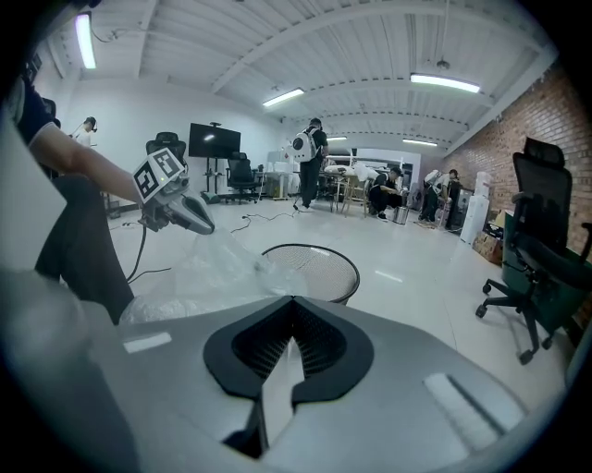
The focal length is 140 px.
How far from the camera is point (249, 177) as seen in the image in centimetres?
314.8

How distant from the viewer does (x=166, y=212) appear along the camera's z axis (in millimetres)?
221

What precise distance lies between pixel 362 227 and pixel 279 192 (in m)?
2.800

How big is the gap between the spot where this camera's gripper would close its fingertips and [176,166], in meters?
0.324

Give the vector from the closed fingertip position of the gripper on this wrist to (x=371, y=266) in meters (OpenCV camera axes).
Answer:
(0.487, 0.173, 0.709)

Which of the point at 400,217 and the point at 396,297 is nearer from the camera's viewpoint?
the point at 396,297

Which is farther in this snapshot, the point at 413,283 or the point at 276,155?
the point at 276,155

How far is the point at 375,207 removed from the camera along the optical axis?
2.664 metres

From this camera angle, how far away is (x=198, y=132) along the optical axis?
2226mm

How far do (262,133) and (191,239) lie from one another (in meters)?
4.283

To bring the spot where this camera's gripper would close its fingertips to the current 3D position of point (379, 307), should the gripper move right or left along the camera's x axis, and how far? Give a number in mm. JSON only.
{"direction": "right", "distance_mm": 362}

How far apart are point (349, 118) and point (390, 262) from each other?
478.6 cm

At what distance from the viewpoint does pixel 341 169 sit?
2.251 metres

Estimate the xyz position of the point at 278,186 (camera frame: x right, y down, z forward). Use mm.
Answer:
(-511, -1333, 3990)

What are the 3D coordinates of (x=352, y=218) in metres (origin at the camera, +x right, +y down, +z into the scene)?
(0.946, -0.214, 2.233)

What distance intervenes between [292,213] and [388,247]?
1436 mm

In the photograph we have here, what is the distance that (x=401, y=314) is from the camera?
0.448m

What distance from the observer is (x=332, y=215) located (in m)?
2.284

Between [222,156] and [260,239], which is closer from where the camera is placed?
[260,239]

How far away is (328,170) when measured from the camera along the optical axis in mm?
2471

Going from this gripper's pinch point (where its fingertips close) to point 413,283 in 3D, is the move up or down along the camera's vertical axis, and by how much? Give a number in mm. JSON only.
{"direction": "down", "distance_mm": 248}

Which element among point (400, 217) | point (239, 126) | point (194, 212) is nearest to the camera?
point (194, 212)

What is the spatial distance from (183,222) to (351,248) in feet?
3.495

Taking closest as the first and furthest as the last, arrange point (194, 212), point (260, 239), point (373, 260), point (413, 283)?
point (194, 212) < point (413, 283) < point (373, 260) < point (260, 239)

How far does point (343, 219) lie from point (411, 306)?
170.4 centimetres

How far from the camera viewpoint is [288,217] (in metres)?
1.928

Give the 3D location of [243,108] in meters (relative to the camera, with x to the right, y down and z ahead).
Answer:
(-1.501, -3.519, 3.086)
